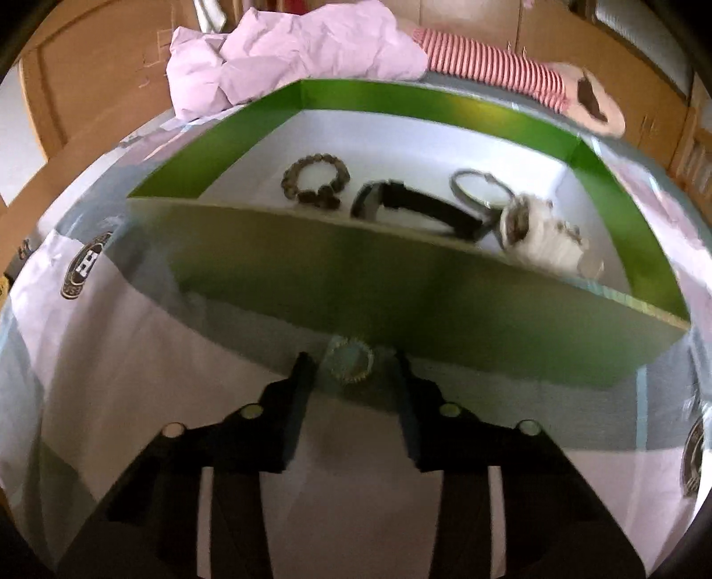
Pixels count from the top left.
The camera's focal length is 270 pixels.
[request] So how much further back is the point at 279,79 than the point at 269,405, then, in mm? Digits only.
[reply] 279
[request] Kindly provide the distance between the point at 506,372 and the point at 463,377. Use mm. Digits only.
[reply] 23
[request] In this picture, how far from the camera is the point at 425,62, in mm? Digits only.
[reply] 423
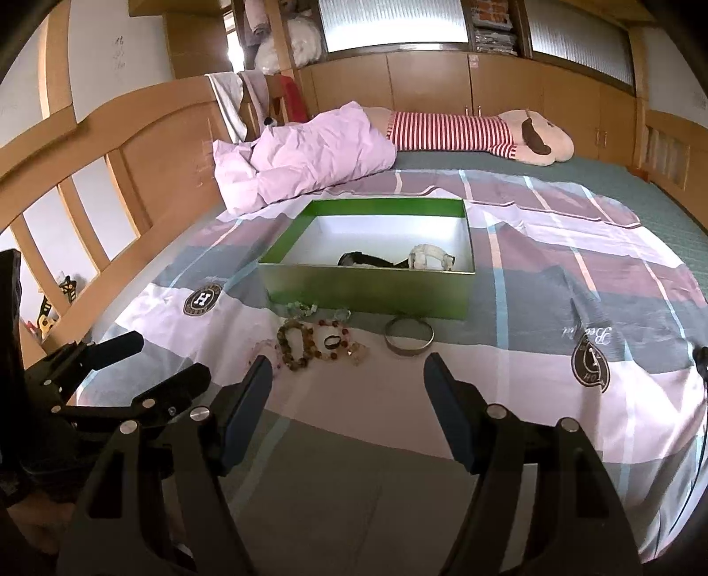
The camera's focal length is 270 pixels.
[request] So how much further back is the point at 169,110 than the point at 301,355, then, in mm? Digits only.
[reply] 176
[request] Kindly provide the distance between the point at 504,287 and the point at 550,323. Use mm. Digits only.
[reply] 86
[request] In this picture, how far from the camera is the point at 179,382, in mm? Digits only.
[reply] 115
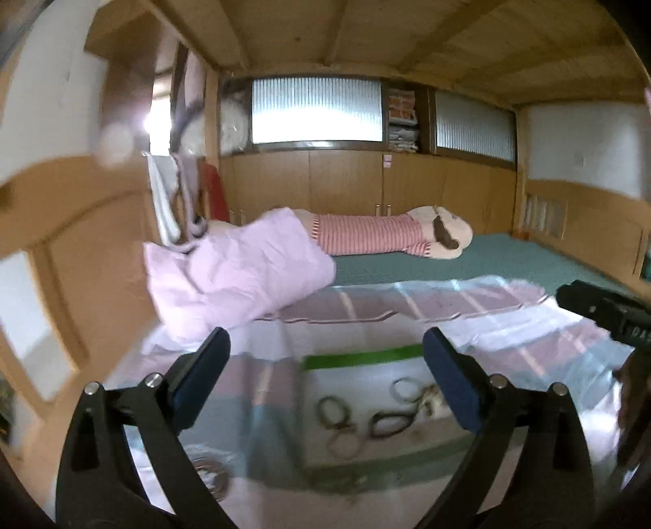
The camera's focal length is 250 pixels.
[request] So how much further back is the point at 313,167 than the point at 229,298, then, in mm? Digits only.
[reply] 631
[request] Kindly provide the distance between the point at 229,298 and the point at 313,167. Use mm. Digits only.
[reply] 852
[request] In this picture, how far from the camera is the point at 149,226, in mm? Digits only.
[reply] 558
